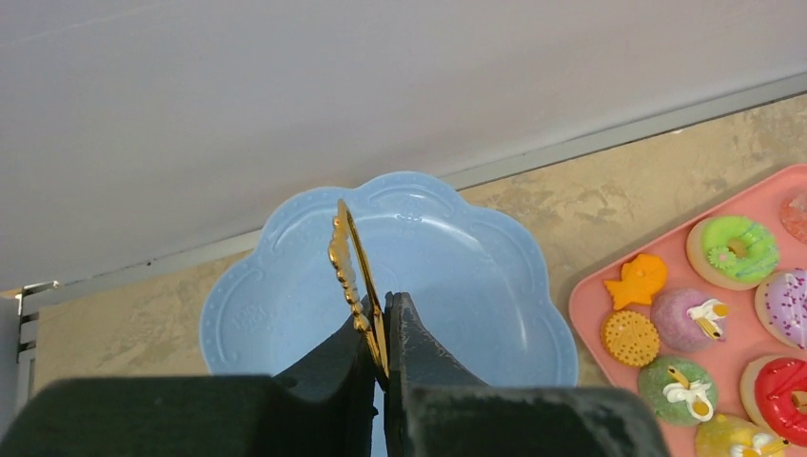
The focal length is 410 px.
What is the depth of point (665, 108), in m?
0.46
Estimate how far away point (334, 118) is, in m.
0.34
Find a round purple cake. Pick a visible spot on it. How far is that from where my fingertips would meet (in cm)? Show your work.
Where the fingertips would meet: pixel (388, 301), depth ~ 14.8 cm
Round purple cake: pixel (681, 305), depth ~ 34.3 cm
Ahead = object depth - fingertip depth = 34.3 - 14.8 = 19.5 cm
Right of the fingertips ~ 23.8 cm
Down from the fingertips ~ 3.6 cm
Distance = sqrt(ahead**2 + right**2 + down**2) = sqrt(19.5**2 + 23.8**2 + 3.6**2) = 31.0 cm
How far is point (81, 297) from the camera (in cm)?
41.6
